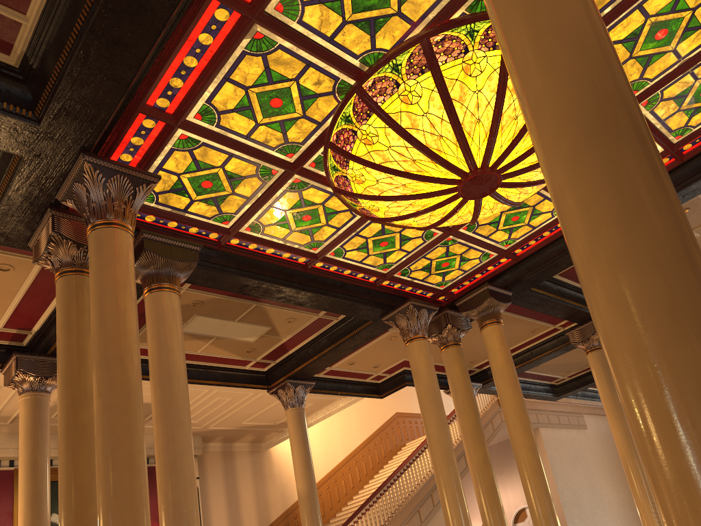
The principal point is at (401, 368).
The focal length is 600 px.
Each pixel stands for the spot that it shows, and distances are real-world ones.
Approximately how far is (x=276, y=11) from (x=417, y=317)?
5.03 meters

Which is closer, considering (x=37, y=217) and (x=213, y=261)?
(x=37, y=217)

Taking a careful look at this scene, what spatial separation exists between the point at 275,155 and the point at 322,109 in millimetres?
715

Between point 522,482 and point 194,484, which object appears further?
point 522,482

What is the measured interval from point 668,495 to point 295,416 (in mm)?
9637

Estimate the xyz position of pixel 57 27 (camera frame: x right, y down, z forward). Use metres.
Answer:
(-2.39, -2.37, 4.13)

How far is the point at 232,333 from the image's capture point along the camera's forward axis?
933 cm

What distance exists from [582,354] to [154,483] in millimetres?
10470

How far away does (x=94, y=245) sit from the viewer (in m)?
4.93

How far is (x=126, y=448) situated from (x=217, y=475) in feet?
36.6

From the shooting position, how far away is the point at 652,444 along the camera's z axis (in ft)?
5.28

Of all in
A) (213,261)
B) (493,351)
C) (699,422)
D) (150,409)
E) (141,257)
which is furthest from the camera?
(150,409)

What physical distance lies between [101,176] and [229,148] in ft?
3.78

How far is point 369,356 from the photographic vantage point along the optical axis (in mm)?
11539

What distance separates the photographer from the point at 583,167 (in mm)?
1813

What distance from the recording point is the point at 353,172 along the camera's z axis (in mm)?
5920

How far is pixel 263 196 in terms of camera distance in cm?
633

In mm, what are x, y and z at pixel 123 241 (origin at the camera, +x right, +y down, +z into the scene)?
(-2322, -1075, 5014)

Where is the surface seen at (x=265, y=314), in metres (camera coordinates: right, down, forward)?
(-2.00, -0.83, 8.95)

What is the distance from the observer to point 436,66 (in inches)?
193

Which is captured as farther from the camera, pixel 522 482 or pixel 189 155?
pixel 522 482

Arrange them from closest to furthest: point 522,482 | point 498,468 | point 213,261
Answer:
point 213,261 < point 522,482 < point 498,468

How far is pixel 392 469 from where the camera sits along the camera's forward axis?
18.2 meters
